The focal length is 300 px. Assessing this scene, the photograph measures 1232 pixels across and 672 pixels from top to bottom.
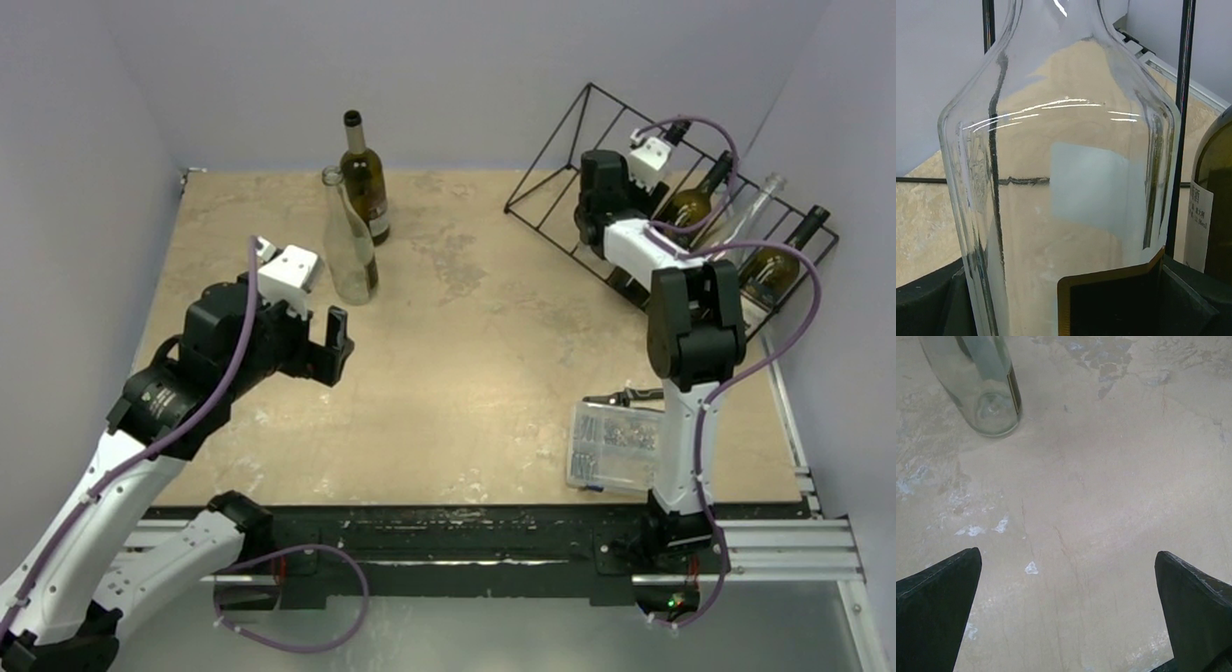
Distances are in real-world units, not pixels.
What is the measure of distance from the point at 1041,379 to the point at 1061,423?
7.8 centimetres

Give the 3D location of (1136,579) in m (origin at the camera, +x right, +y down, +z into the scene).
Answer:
(0.096, 0.100, 0.393)

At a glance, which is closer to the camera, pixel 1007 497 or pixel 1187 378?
pixel 1007 497

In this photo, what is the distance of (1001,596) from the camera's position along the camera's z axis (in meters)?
0.391

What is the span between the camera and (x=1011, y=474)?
42.6 cm

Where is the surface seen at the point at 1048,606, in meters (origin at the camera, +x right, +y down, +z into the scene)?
(-0.019, 0.131, 0.388)

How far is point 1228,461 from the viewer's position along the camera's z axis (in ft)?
1.400

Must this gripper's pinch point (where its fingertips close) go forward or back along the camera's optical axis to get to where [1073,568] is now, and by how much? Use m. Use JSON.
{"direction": "forward", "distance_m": 0.249}

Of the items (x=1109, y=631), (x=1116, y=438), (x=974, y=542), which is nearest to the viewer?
(x=1109, y=631)

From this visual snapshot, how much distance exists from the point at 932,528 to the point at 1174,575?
0.366 m

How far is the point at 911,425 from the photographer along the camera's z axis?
443 mm

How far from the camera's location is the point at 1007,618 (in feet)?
1.264

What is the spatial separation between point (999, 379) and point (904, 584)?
0.279m

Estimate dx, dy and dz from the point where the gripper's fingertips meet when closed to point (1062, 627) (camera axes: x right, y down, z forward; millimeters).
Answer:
(-4, 131, 234)

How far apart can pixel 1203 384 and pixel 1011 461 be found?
1.042ft

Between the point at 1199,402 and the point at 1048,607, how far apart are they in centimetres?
37.0

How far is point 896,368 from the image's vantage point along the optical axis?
463 mm

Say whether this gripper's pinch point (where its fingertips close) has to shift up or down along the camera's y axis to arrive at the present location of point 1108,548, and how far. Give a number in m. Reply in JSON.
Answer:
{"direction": "down", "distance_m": 0.034}

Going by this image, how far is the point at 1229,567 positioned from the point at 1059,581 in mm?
231

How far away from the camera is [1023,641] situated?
37.9cm

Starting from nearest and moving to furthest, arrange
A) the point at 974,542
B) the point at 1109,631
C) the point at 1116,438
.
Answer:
the point at 1109,631 < the point at 974,542 < the point at 1116,438

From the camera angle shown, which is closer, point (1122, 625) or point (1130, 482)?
point (1122, 625)

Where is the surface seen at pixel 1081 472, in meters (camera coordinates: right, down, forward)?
(0.025, -0.044, 0.425)

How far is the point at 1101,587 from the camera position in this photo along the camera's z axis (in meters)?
0.392

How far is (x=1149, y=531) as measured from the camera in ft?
1.333

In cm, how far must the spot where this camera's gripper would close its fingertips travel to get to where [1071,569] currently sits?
25.6

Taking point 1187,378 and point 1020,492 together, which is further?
point 1187,378
